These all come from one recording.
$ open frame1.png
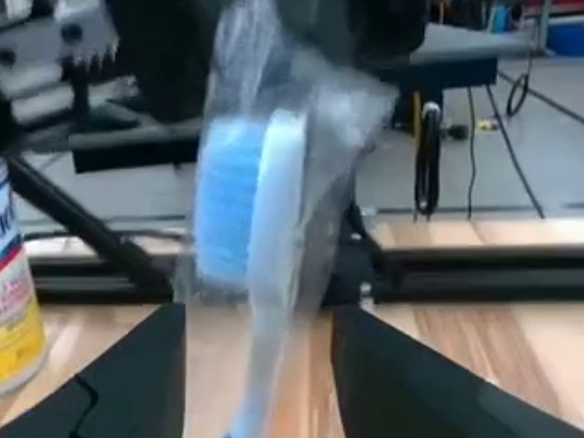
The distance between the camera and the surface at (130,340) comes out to 8.5 cm.
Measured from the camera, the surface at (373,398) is 8.6 cm away.
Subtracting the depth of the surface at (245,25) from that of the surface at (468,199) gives 301.2 cm.
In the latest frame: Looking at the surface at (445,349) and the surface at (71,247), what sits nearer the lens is the surface at (445,349).
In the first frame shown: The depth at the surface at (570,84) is 522.1 cm.
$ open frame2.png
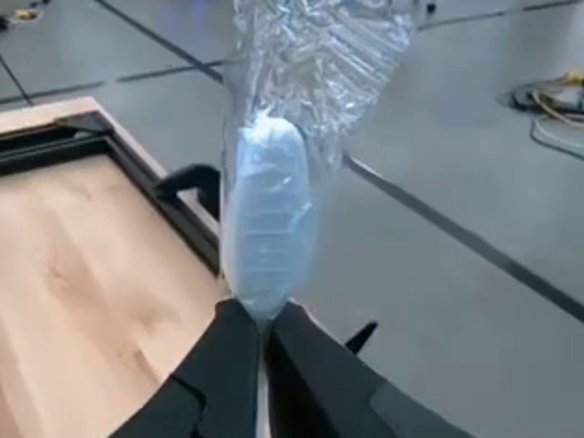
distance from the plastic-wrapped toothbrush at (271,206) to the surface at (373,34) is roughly 4.2 cm
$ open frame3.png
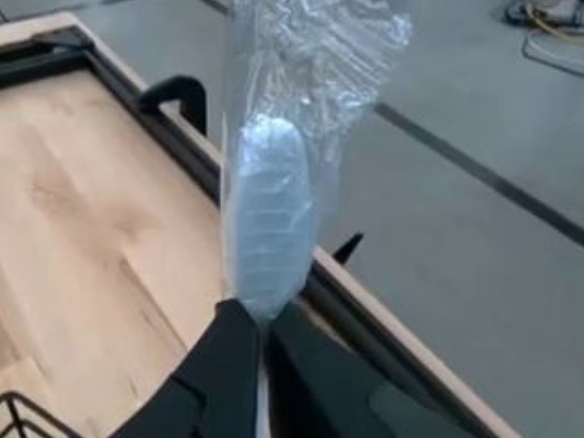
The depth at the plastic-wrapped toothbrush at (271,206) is 9.9 cm.
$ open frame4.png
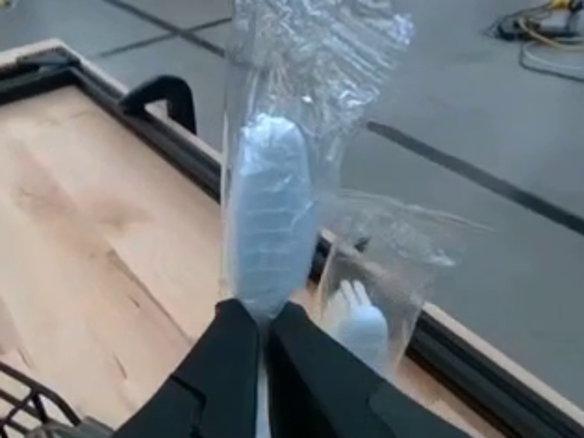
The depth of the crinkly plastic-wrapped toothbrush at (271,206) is 9.9 cm.
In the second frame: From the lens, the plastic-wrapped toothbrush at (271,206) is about 9.9 cm away.
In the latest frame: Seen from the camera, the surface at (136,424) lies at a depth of 6.3 cm.
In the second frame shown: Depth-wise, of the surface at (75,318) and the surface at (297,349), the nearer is the surface at (297,349).
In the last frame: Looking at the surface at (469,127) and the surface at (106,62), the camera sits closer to the surface at (469,127).
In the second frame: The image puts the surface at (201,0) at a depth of 455.7 cm.
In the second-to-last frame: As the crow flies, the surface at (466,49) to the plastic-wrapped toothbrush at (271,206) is 303.3 cm.
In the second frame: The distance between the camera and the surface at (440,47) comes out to 399.4 cm.
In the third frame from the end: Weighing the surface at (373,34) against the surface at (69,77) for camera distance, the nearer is the surface at (373,34).
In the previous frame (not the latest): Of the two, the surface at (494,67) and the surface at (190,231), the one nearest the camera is the surface at (190,231).
